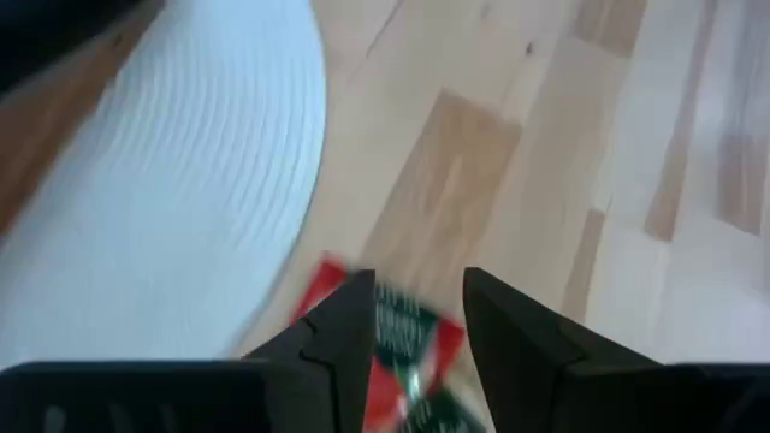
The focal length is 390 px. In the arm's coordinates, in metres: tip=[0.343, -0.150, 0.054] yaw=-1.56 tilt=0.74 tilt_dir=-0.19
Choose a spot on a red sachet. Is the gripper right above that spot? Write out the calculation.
Red sachet: pixel (403, 331)
Going straight down, the gripper lands at: (389, 314)
Error right in the picture ≈ 0.006 m
Error up in the picture ≈ -0.007 m
Picture right, in the arm's axes = (cos(yaw), sin(yaw)) = (cos(-1.56), sin(-1.56)) = (0.011, -1.000)
Picture up, in the arm's axes = (-sin(yaw), cos(yaw)) = (1.000, 0.011)
Move = error right × picture right + error up × picture up = 0.006 × (0.011, -1.000) + (-0.007) × (1.000, 0.011) = (-0.007, -0.006) m
Goal = tip + move = (0.343, -0.150) + (-0.007, -0.006) = (0.336, -0.156) m
Distance to move = √((-0.007)² + (-0.006)²) = 0.009 m
Lined up (within 0.02 m)? 0.009 < 0.02, so yes
